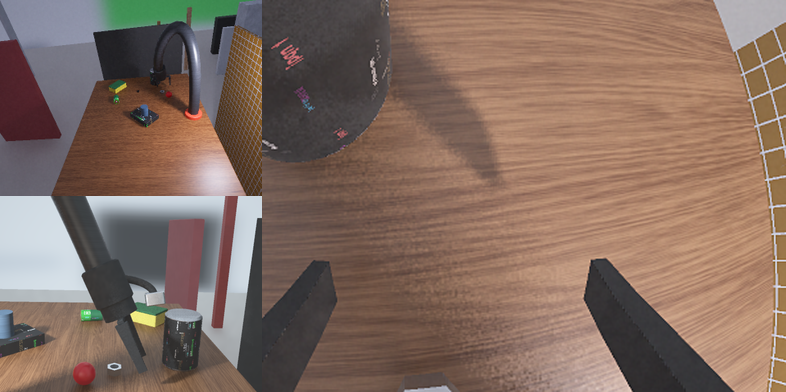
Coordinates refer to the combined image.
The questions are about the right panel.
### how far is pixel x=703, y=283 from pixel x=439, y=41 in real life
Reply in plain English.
About 17.7cm.

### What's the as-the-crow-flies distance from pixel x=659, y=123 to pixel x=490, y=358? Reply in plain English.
About 13.5cm.

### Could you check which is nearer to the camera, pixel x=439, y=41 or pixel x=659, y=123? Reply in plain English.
Pixel x=439, y=41 is closer to the camera.

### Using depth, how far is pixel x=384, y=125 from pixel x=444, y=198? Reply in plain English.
Roughly 3.7cm in a straight line.

